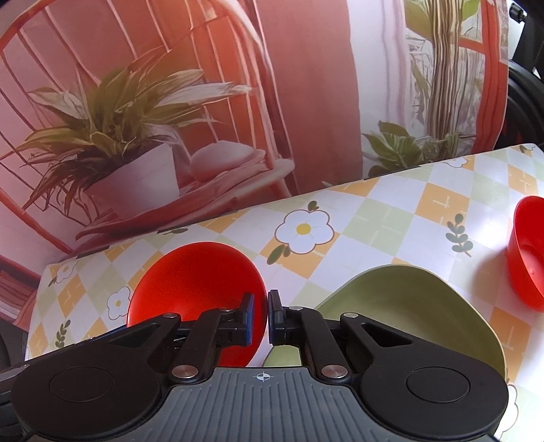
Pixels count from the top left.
Of the tablecloth at (x=391, y=218) and the green plate at (x=408, y=306), the more remote from the camera is the tablecloth.
The distance between the camera and pixel (x=311, y=91) comes out to 28.6 cm.
The depth of pixel (x=264, y=162) is 35.9 cm.
Comparing pixel (x=82, y=140) with pixel (x=134, y=401), the nearer to the camera is pixel (x=134, y=401).
The distance from the camera to pixel (x=301, y=76) is 26.4 cm.
